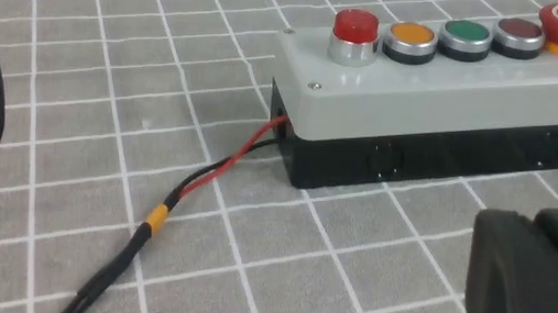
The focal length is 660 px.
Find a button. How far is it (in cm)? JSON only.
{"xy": [409, 42], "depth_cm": 36.4}
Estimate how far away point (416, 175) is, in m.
0.386
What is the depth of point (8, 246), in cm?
32.9
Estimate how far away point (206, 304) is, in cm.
30.8
